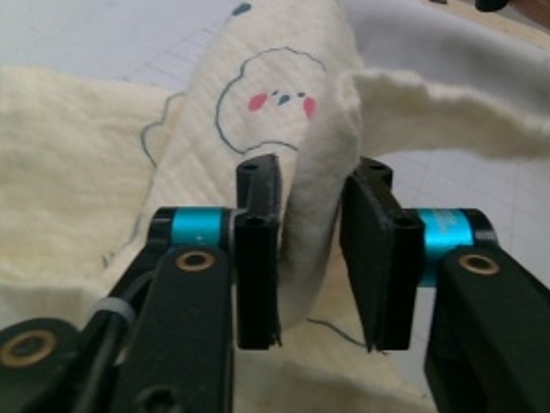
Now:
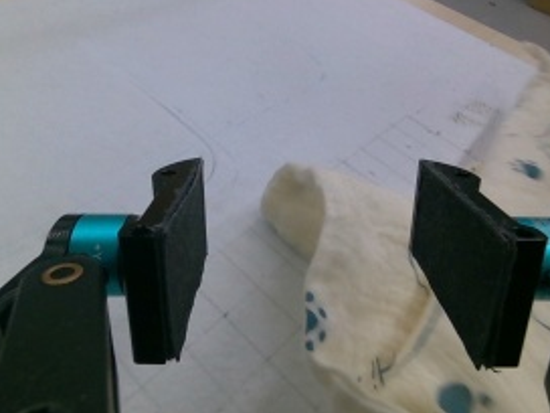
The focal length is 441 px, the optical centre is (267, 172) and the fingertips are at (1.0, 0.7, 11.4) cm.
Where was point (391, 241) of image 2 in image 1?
[118, 133]
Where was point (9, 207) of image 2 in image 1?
out of view
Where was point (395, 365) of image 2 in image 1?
[115, 253]
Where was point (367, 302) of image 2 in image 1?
[89, 200]
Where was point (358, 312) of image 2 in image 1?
[77, 212]
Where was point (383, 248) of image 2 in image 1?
[107, 140]
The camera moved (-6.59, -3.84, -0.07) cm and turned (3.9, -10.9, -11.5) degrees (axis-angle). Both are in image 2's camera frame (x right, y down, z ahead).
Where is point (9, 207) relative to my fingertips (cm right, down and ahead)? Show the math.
Match in image 1: out of view, so can't triangulate
Depth by eye ≈ 19.1 cm
Right of the camera = (x − centre x) × depth ÷ focal length = (9 − 267) × 19.1 ÷ 441 = -11.2 cm
Down from the camera = (y − centre y) × depth ÷ focal length = (207 − 172) × 19.1 ÷ 441 = 1.5 cm
Offset = (right, down, depth) − fingertips = (-11.2, 1.5, 19.1) − (1.0, 0.7, 11.4) = (-12.2, 0.8, 7.7) cm
Is that point where the fingertips would close? no
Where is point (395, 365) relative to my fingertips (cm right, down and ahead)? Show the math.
Match in image 1: (115, 253)
Lens distortion: small
Corrected for the turn = (115, 253) rotated by (-3.9, 10.9, 11.5) degrees = (187, 257)
Parallax in x = 187 − 395 = -208 px
Pixels from centre = 187 − 267 = -80 px
Depth = (focal length × move right − pixels from centre × move ahead) ÷ parallax = (441 × (-6.59) − (-80) × (-0.07)) ÷ (-208) = (-2906.19 − 5.6) ÷ (-208) = -2911.79 ÷ (-208) = 14.0 cm
Right of the camera = (x − centre x) × depth ÷ focal length = (395 − 267) × 14.0 ÷ 441 = 4.1 cm
Down from the camera = (y − centre y) × depth ÷ focal length = (365 − 172) × 14.0 ÷ 441 = 6.1 cm
Offset = (right, down, depth) − fingertips = (4.1, 6.1, 14.0) − (1.0, 0.7, 11.4) = (3.1, 5.4, 2.6) cm
Is that point where the fingertips would close? no
